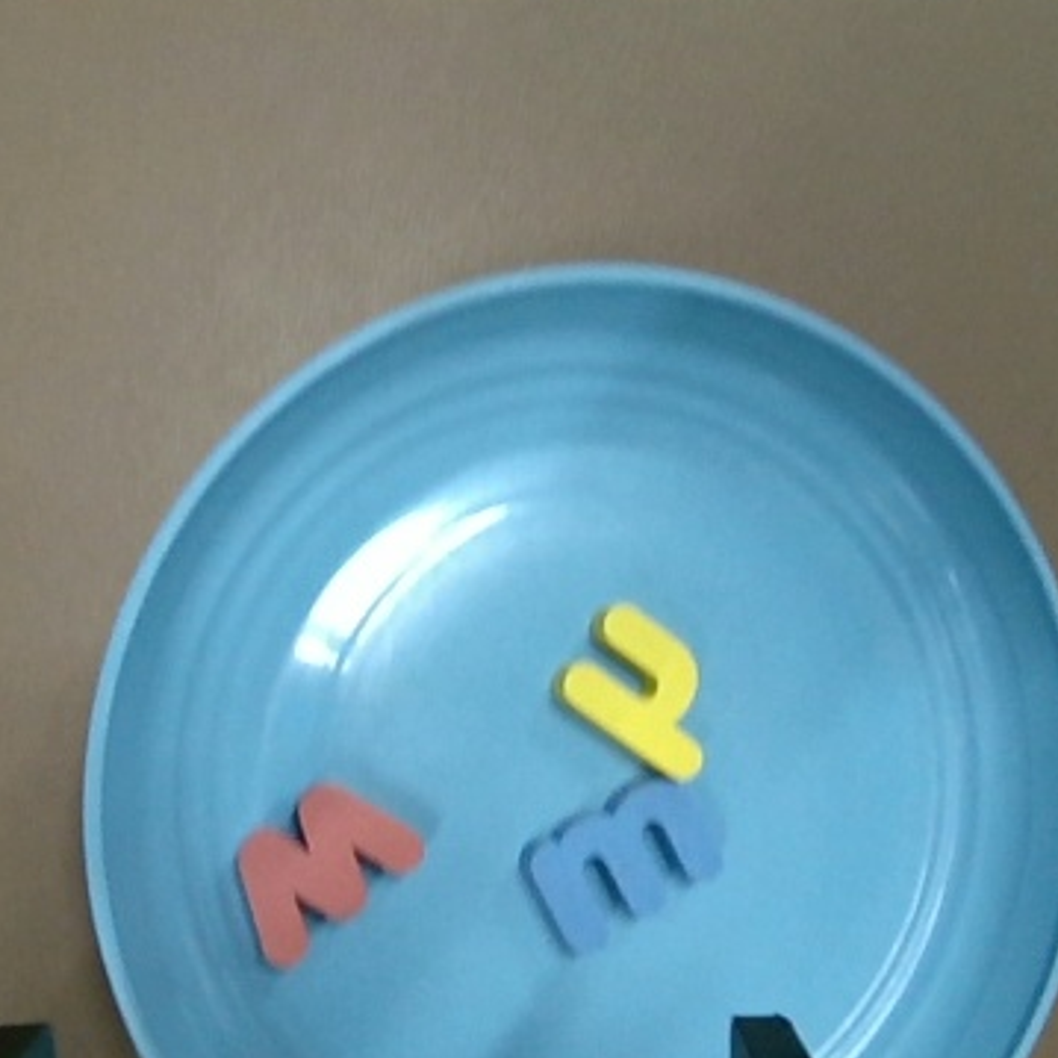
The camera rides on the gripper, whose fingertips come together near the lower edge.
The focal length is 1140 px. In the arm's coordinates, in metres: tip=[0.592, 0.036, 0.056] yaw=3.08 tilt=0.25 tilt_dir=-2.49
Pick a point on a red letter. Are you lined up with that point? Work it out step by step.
Red letter: pixel (325, 876)
Where the gripper would land: (357, 941)
Gap right in the image ≈ -0.007 m
Gap up in the image ≈ 0.014 m
Image right, in the arm's axes = (cos(yaw), sin(yaw)) = (cos(3.08), sin(3.08)) = (-0.998, 0.062)
Image up, in the arm's axes = (-sin(yaw), cos(yaw)) = (-0.062, -0.998)
Move = gap right × image right + gap up × image up = -0.007 × (-0.998, 0.062) + 0.014 × (-0.062, -0.998) = (0.006, -0.014) m
Goal = tip + move = (0.592, 0.036) + (0.006, -0.014) = (0.598, 0.022) m
Distance to move = √(0.006² + (-0.014)²) = 0.015 m
Lined up (within 0.02 m)? 0.015 < 0.02, so yes
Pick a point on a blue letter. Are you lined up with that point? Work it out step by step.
Blue letter: pixel (623, 856)
Where the gripper would land: (357, 941)
Gap right in the image ≈ 0.052 m
Gap up in the image ≈ 0.014 m
Image right, in the arm's axes = (cos(yaw), sin(yaw)) = (cos(3.08), sin(3.08)) = (-0.998, 0.062)
Image up, in the arm's axes = (-sin(yaw), cos(yaw)) = (-0.062, -0.998)
Move = gap right × image right + gap up × image up = 0.052 × (-0.998, 0.062) + 0.014 × (-0.062, -0.998) = (-0.053, -0.011) m
Goal = tip + move = (0.592, 0.036) + (-0.053, -0.011) = (0.539, 0.025) m
Distance to move = √((-0.053)² + (-0.011)²) = 0.054 m
Lined up (within 0.02 m)? 0.054 ≥ 0.02, so no
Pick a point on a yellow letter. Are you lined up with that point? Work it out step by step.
Yellow letter: pixel (629, 702)
Where the gripper would land: (357, 941)
Gap right in the image ≈ 0.053 m
Gap up in the image ≈ 0.045 m
Image right, in the arm's axes = (cos(yaw), sin(yaw)) = (cos(3.08), sin(3.08)) = (-0.998, 0.062)
Image up, in the arm's axes = (-sin(yaw), cos(yaw)) = (-0.062, -0.998)
Move = gap right × image right + gap up × image up = 0.053 × (-0.998, 0.062) + 0.045 × (-0.062, -0.998) = (-0.056, -0.042) m
Goal = tip + move = (0.592, 0.036) + (-0.056, -0.042) = (0.536, -0.006) m
Distance to move = √((-0.056)² + (-0.042)²) = 0.070 m
Lined up (within 0.02 m)? 0.070 ≥ 0.02, so no
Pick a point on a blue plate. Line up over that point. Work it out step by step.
Blue plate: pixel (850, 584)
Where the gripper would land: (357, 941)
Gap right in the image ≈ 0.105 m
Gap up in the image ≈ 0.070 m
Image right, in the arm's axes = (cos(yaw), sin(yaw)) = (cos(3.08), sin(3.08)) = (-0.998, 0.062)
Image up, in the arm's axes = (-sin(yaw), cos(yaw)) = (-0.062, -0.998)
Move = gap right × image right + gap up × image up = 0.105 × (-0.998, 0.062) + 0.070 × (-0.062, -0.998) = (-0.109, -0.063) m
Goal = tip + move = (0.592, 0.036) + (-0.109, -0.063) = (0.483, -0.027) m
Distance to move = √((-0.109)² + (-0.063)²) = 0.126 m
Lined up before moving (within 0.02 m)? 0.126 ≥ 0.02, so no
